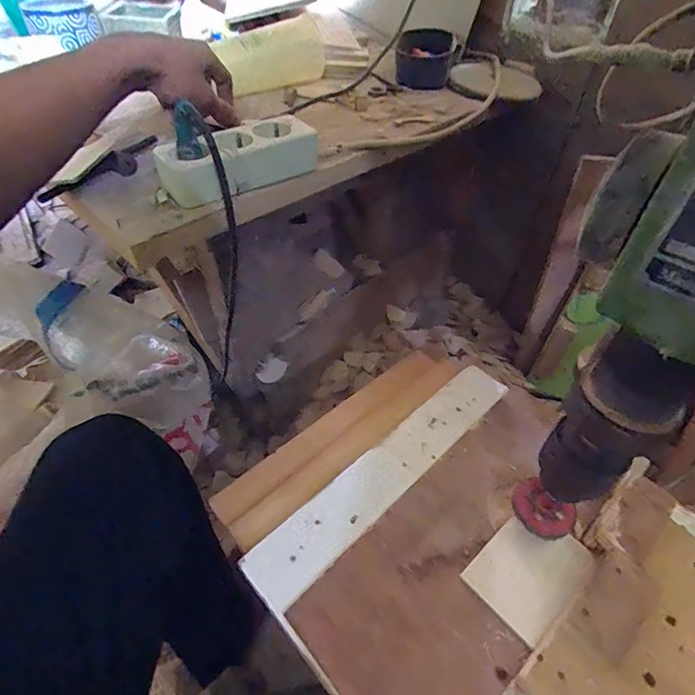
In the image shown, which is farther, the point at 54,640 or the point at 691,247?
the point at 54,640

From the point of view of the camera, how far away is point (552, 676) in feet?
1.035

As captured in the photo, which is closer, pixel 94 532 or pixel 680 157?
pixel 680 157

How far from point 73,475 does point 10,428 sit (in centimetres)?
24.0

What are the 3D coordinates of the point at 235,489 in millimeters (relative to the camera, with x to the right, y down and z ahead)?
(-116, 146, 460)

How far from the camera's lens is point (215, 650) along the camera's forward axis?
52.9 cm

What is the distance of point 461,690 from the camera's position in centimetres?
32.5

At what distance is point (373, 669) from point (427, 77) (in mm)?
761

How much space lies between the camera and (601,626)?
321 mm

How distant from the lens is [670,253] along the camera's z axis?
0.189m

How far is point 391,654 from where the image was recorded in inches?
13.36

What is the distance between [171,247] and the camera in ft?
1.411

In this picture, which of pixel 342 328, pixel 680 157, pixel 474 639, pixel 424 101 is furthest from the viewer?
pixel 342 328

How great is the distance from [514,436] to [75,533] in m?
0.466

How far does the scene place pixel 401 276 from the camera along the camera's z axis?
1.012 m

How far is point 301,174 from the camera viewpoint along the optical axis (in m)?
0.480

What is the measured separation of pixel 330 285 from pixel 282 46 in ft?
1.297

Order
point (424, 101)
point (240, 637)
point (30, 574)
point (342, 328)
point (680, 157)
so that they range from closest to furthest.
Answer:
point (680, 157) → point (30, 574) → point (240, 637) → point (424, 101) → point (342, 328)

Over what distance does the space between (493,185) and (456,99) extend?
0.301 meters

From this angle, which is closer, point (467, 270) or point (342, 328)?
point (342, 328)

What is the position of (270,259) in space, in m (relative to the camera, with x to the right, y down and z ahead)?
(-0.118, -0.135, 0.680)

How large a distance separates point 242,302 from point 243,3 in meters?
0.589

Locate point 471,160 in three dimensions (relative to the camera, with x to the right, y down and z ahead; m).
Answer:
(0.246, -0.370, 0.881)
